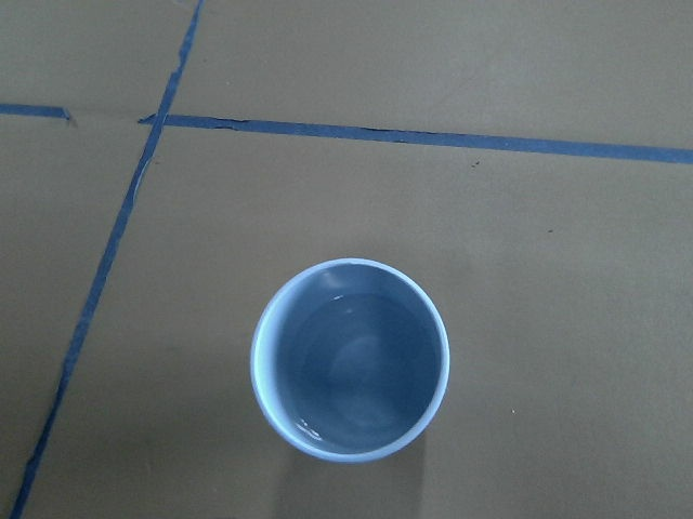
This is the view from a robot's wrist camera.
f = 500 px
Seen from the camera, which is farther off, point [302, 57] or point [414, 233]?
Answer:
point [302, 57]
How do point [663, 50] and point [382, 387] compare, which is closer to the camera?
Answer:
point [382, 387]
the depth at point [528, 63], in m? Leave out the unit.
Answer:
0.351
